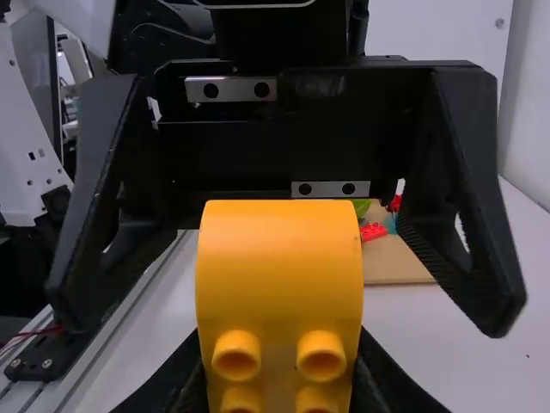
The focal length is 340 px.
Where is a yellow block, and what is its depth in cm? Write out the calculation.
Position in the image: (279, 283)
Opposite edges: (196, 306), (362, 306)
Size in the image = 362 - 196 = 166 px
Real size: about 3.0 cm
Depth = focal length * real size / size in the image = 340 * 3.0 / 166 = 6.1 cm
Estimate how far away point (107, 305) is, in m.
0.088
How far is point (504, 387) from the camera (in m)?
0.321
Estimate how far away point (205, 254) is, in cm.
6.2
